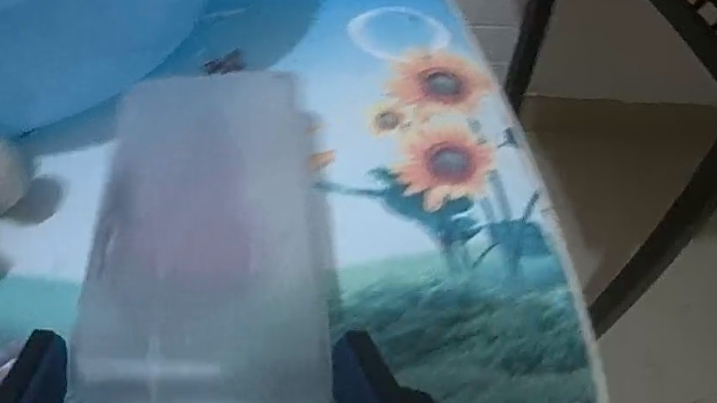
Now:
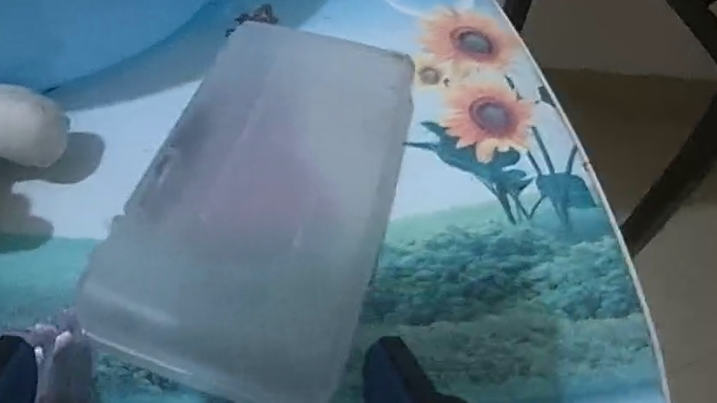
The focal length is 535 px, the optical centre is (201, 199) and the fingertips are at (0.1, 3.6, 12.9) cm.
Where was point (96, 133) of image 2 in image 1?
[61, 177]
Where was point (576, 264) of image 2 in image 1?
[520, 316]
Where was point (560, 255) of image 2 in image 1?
[504, 306]
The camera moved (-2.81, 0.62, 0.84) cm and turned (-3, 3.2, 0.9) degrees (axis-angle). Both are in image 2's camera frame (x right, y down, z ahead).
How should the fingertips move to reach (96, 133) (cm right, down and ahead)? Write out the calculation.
In image 1: (61, 177)
Lens distortion: small
With the camera's turn undone = (61, 177) rotated by (3, -3.2, -0.9) degrees = (27, 151)
Disparity in x = 27 - 96 = -69 px
Pixels from centre = 27 - 201 = -174 px
Depth = (focal length × move right - pixels from centre × move ahead) / disparity = (535 × (-2.81) - (-174) × 0.84) / (-69) = (-1503.35 - (-146.16)) / (-69) = -1357.19 / (-69) = 19.7 cm
Right of the camera = (x - centre x) × depth / focal length = (96 - 201) × 19.7 / 535 = -3.9 cm
Down from the camera = (y - centre y) × depth / focal length = (133 - 199) × 19.7 / 535 = -2.4 cm
Offset = (right, down, depth) - fingertips = (-3.9, -2.4, 19.7) - (0.1, 3.6, 12.9) = (-4.0, -6.0, 6.8) cm
Would the fingertips close on that exact spot? no
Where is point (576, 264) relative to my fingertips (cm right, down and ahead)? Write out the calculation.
In image 1: (520, 316)
Lens distortion: too large to triangulate
Depth ≈ 13.6 cm
Right of the camera ≈ 11.7 cm
Down from the camera ≈ 2.0 cm
Offset = (right, down, depth) - fingertips = (11.7, 2.0, 13.6) - (0.1, 3.6, 12.9) = (11.6, -1.6, 0.7) cm
Would the fingertips close on that exact spot? no
